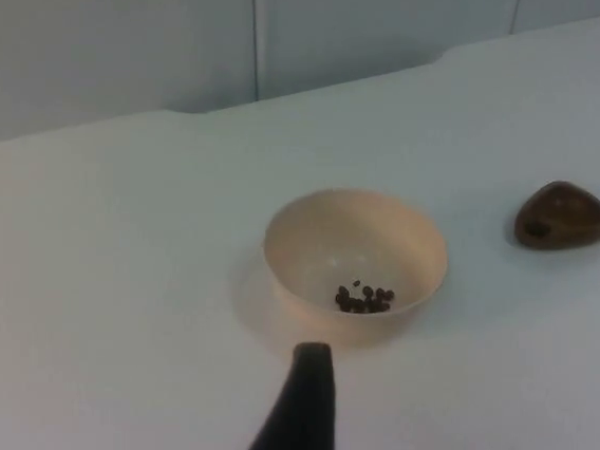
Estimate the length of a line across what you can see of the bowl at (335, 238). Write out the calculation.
Actual span ≈ 14.2 cm
Edges: (267, 261), (445, 250)
Apparent span = √((445 − 267)² + (261 − 250)²) = 178 px
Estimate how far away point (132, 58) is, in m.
0.733
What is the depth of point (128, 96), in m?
0.762
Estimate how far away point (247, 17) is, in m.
0.760
